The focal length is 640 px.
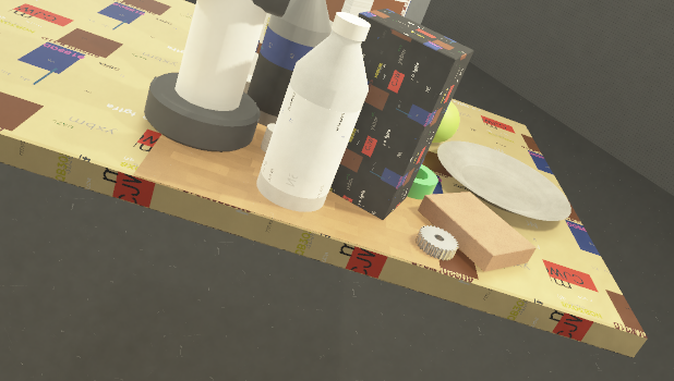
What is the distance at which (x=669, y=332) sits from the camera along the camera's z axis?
202.2cm

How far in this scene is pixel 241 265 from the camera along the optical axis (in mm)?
1578

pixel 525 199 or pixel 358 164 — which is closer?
pixel 358 164

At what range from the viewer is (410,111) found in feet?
1.889

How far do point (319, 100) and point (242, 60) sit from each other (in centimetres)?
11.6

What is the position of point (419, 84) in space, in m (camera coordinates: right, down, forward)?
(0.073, -0.094, 0.565)

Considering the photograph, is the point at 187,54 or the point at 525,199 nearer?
the point at 187,54

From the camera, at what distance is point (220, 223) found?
1.854 feet

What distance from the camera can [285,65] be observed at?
683 mm

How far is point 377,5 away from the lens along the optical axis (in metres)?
0.833

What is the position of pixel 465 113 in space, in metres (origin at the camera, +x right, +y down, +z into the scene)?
(0.206, -0.124, 1.019)

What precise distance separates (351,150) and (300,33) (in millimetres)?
145

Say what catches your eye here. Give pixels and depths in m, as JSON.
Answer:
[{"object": "box", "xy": [397, 109], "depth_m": 0.581}, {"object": "plate", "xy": [504, 181], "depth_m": 0.814}, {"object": "bottle", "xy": [316, 119], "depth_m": 0.539}, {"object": "gear", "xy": [436, 243], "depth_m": 0.596}]

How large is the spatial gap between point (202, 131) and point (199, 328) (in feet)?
2.736

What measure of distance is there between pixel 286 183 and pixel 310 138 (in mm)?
49

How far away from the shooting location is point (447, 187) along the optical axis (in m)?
0.745

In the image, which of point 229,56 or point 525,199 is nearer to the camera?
point 229,56

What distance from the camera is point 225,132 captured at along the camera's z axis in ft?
2.014
